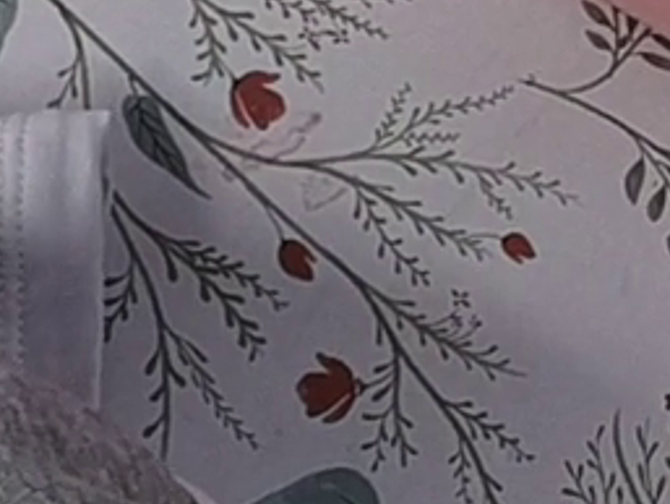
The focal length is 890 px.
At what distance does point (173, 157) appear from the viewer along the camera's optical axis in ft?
0.531

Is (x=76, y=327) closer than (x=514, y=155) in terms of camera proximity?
Yes

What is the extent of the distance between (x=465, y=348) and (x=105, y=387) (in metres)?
0.068

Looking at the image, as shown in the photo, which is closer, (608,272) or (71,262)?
(71,262)

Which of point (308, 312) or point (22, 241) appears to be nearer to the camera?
point (22, 241)

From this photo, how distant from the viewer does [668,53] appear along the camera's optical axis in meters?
0.189

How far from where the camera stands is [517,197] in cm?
17.5

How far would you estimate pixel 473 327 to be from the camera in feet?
0.556

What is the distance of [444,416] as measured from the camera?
16.6cm

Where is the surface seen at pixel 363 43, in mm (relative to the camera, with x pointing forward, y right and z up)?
(173, 5, 41)

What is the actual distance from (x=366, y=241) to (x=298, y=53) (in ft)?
0.127

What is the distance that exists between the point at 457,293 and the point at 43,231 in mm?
79

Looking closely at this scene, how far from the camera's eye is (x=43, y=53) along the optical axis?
15.9 centimetres

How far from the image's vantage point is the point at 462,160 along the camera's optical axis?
174mm

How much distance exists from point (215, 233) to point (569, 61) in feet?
0.275

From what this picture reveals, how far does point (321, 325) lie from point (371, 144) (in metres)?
0.036

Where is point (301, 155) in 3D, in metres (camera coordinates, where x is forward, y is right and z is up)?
(0.167, -0.006, 0.018)

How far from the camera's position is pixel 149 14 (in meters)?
0.164

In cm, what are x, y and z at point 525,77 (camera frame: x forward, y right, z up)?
(18.0, 3.9, 3.6)

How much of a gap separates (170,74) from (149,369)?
55 millimetres

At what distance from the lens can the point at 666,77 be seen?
0.616ft
